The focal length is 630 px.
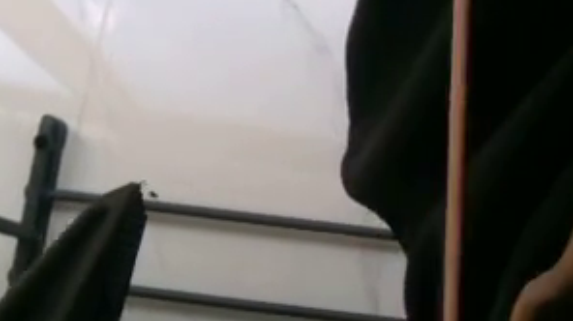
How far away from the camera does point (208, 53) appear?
111.1 cm

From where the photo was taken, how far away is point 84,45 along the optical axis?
1.131 meters

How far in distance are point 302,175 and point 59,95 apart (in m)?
0.444

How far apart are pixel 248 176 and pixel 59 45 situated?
406 millimetres

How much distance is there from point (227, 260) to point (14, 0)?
592 millimetres

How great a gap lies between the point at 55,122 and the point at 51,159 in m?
0.063

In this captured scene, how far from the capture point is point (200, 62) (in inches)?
43.67

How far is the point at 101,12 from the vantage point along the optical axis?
1.139 metres

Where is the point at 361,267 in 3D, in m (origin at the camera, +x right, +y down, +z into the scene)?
(0.125, 0.178, 1.029)

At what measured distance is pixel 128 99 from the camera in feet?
3.640

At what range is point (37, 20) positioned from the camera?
1.145 metres

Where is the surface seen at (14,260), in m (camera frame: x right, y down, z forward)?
(-0.443, 0.164, 1.040)

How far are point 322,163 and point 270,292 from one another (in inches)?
9.17

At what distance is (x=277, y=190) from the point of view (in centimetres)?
106.3

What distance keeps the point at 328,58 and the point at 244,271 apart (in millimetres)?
386

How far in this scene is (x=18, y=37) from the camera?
1.141m

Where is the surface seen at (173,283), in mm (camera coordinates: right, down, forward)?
(-188, 207, 1052)

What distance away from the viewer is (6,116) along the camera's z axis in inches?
43.87
